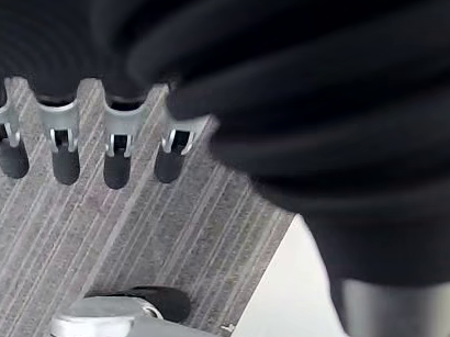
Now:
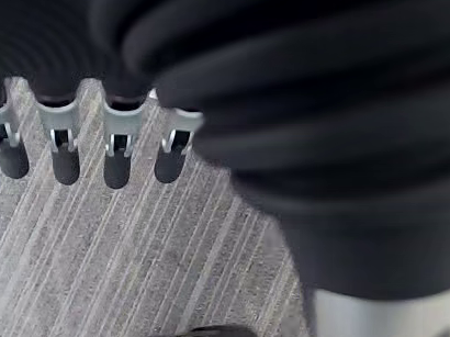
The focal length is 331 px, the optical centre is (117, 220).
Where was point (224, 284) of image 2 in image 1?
[141, 232]
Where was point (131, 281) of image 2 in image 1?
[53, 223]
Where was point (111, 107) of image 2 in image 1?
on the gripper
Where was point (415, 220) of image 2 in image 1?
on the gripper
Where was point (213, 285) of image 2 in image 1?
[131, 232]
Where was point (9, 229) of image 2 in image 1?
out of view
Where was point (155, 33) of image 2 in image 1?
on the gripper
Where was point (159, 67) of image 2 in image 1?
on the gripper
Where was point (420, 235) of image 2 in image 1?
on the gripper
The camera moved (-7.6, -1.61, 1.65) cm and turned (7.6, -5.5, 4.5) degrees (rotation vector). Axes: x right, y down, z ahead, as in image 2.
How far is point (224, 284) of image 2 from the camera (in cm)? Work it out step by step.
Match in image 1: (141, 232)
Lens distortion: small
With the camera's turn undone = (141, 232) rotated by (-7.6, 5.5, -4.5) degrees = (176, 274)
Shift in x = 176 - 224 = -48 px
Pixels from centre = 176 - 117 = 59 px
Depth = (focal length * move right - pixels from centre * move ahead) / shift = (331 * (-7.6) - 59 * 1.65) / (-48) = (-2515.6 - 97.35) / (-48) = -2612.95 / (-48) = 54.4 cm
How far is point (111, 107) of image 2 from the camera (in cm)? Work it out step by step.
Match in image 1: it moves with the camera, so can't triangulate
Depth: about 13.4 cm
